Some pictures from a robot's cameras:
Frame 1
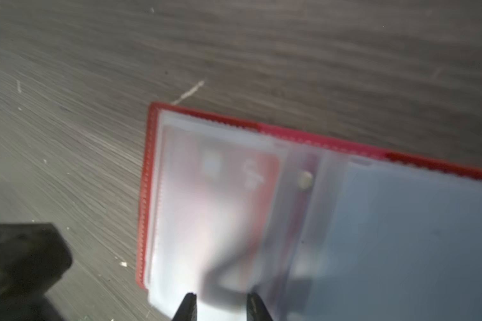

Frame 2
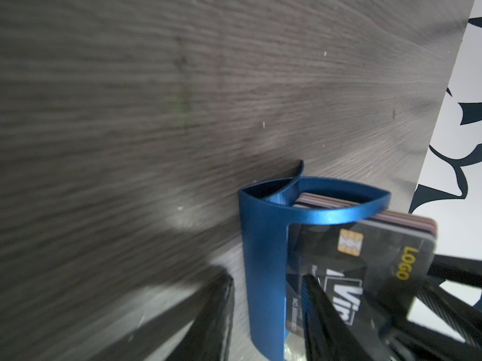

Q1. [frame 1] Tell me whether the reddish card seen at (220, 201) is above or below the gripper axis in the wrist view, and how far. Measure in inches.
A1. 1.4in up

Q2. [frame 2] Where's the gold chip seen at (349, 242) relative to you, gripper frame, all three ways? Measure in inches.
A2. 1.4in right, 1.1in up and 0.0in back

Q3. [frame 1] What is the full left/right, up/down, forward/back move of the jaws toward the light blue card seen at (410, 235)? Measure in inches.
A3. 2.4in right, 1.7in up and 0.3in back

